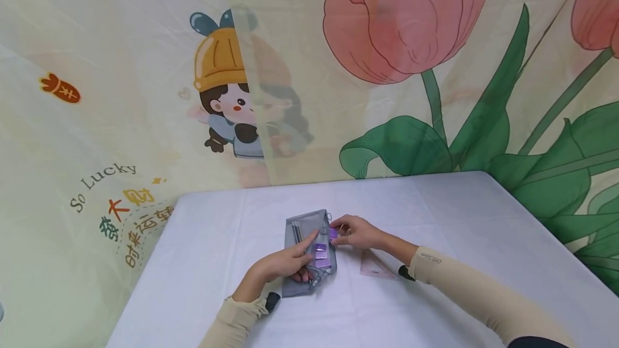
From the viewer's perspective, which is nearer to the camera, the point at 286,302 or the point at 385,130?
the point at 286,302

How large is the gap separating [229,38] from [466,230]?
71.6cm

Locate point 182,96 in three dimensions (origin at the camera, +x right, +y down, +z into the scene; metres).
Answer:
(-0.288, -0.196, 0.555)

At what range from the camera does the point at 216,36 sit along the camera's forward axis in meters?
0.463

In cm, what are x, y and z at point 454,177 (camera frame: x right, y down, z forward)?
(47.2, 1.2, 77.3)

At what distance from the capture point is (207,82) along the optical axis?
0.531 metres

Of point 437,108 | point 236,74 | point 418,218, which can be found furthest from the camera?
point 418,218

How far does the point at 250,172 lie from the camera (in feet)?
2.384

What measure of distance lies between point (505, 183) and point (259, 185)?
0.767 m

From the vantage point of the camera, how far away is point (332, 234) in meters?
0.583

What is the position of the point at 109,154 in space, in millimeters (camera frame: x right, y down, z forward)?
(-471, -51, 581)

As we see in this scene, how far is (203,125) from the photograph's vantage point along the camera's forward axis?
614mm

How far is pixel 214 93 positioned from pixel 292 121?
0.610 ft

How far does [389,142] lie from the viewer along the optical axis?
643 millimetres

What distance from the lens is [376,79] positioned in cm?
51.2

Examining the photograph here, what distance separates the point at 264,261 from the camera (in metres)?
0.451

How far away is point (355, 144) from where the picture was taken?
64.6 cm

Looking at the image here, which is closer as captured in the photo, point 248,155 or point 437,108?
point 437,108

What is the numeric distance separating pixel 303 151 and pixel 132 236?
54.4 cm

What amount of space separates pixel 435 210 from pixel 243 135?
563mm

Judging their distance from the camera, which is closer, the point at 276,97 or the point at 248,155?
the point at 276,97

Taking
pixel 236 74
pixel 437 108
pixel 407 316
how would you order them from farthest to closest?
pixel 437 108 → pixel 236 74 → pixel 407 316

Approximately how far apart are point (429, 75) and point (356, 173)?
348 mm
